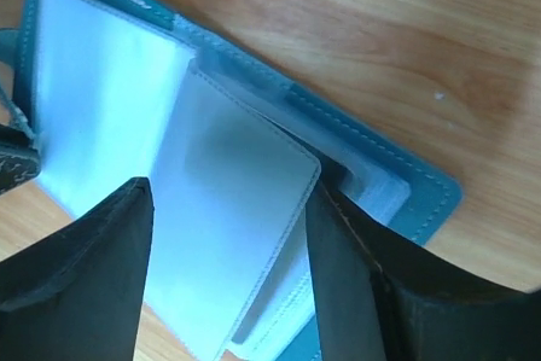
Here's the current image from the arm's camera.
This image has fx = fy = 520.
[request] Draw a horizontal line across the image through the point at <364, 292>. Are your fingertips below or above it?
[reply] Above.
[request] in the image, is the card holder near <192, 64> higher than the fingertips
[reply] Yes.
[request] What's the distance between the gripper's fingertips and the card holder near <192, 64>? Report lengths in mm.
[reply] Around 40 mm.
